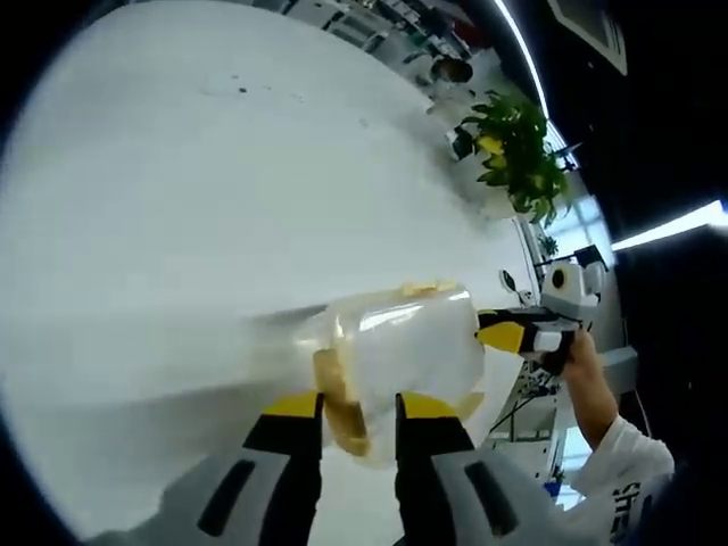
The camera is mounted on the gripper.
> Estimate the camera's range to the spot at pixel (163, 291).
About 11.7 centimeters.
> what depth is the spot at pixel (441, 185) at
Close to 47.1 centimeters.
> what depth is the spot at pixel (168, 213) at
That's 12.9 centimeters.
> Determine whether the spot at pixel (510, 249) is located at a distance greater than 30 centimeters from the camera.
Yes
